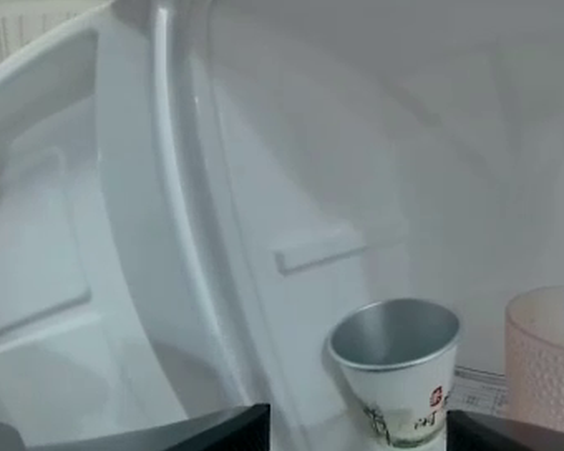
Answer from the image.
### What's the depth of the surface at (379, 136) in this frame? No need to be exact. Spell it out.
Twenty-one centimetres

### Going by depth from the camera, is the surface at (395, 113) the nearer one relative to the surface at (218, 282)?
No

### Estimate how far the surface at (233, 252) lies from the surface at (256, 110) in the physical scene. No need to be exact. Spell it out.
Eight centimetres

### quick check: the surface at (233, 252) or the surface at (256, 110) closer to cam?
The surface at (233, 252)

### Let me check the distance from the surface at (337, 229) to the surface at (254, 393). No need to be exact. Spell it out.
Twelve centimetres

